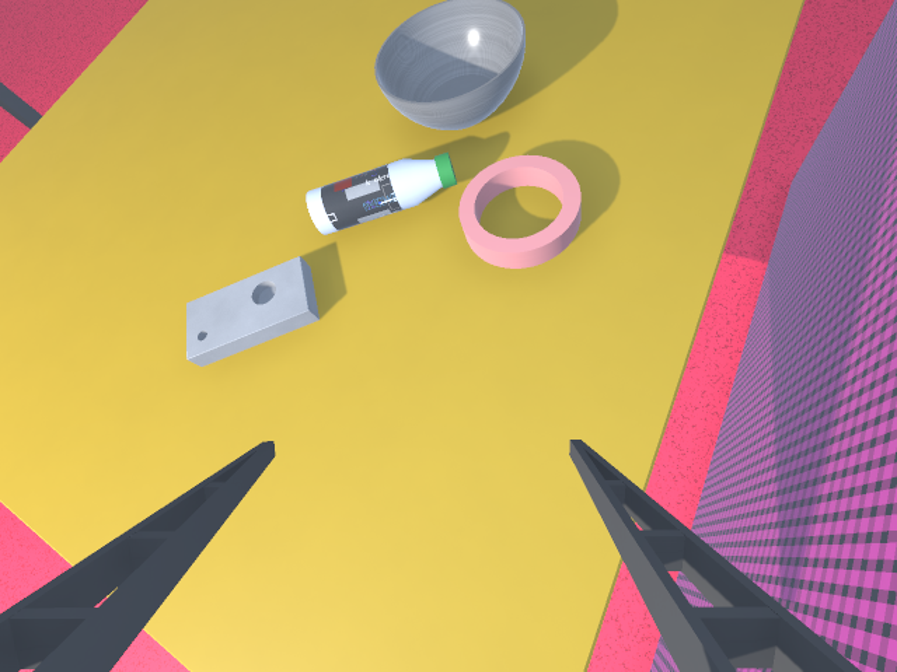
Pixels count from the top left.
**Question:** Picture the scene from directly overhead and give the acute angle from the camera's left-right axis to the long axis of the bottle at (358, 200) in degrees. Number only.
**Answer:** 10

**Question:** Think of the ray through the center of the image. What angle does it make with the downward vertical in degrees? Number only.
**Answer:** 29

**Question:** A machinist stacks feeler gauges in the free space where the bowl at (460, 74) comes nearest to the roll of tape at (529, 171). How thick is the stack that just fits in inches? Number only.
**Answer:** 2.2

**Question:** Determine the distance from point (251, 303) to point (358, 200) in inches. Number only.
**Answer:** 5.4

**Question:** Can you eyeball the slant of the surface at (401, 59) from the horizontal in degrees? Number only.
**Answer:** 68

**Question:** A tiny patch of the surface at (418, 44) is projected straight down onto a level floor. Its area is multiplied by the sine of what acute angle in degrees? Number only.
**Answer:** 22

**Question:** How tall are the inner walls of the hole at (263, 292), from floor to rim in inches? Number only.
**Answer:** 0.4

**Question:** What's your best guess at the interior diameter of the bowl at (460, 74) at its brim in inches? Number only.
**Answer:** 5.6

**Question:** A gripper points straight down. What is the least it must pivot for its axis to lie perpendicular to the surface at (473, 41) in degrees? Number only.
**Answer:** 57

